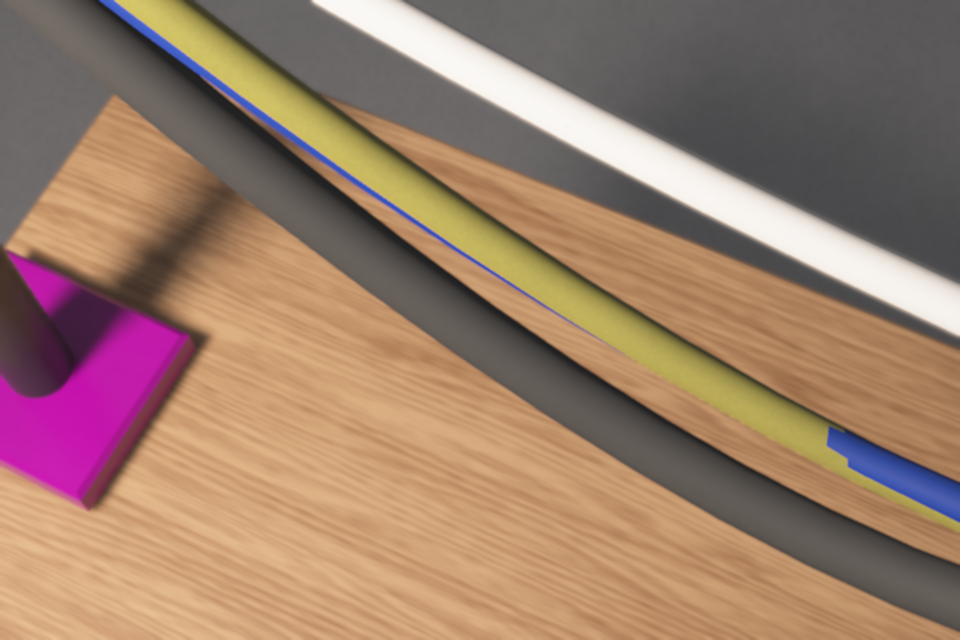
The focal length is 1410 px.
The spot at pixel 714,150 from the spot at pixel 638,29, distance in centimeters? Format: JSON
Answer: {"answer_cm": 17.7}
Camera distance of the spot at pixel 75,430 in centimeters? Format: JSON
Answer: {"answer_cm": 45.6}
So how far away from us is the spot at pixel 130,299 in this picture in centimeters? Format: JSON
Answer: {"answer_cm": 49.4}
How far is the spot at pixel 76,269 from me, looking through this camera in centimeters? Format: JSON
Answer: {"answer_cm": 49.9}
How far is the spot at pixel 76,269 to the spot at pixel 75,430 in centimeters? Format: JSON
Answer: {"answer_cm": 7.0}
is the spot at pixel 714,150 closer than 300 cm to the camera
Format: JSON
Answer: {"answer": true}
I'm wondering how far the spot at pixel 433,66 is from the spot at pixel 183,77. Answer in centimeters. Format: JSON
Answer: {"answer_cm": 6.7}
